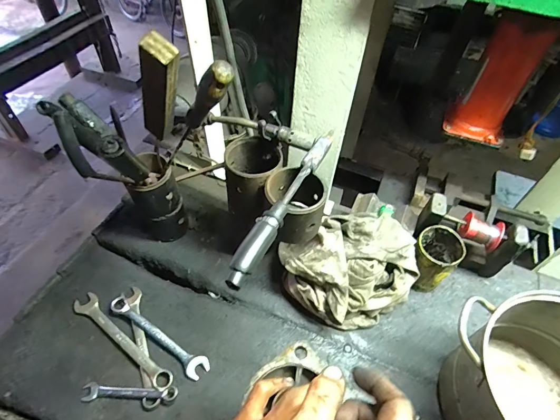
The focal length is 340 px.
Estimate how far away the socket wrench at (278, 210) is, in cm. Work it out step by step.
Edges: (330, 133), (228, 285)
Actual span across the view ≈ 24.2 cm
Span in the image = √((330 - 228)² + (285 - 133)²) = 183 px
Depth = focal length · actual span / span in the image = 340 · 24.2 / 183 = 45.0 cm
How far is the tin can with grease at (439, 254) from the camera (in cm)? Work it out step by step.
Edges: (431, 225), (431, 291)
Actual span across the view ≈ 11.6 cm
Span in the image = 291 - 225 = 66 px
Depth = focal length · actual span / span in the image = 340 · 11.6 / 66 = 59.8 cm
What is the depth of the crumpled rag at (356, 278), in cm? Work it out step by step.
Edges: (282, 275), (418, 275)
Actual span across the view ≈ 22.6 cm
Span in the image = 418 - 282 = 136 px
Depth = focal length · actual span / span in the image = 340 · 22.6 / 136 = 56.5 cm
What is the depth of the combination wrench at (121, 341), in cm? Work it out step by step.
Edges: (77, 299), (163, 388)
Actual span across the view ≈ 20.4 cm
Span in the image = √((163 - 77)² + (388 - 299)²) = 124 px
Depth = focal length · actual span / span in the image = 340 · 20.4 / 124 = 55.9 cm
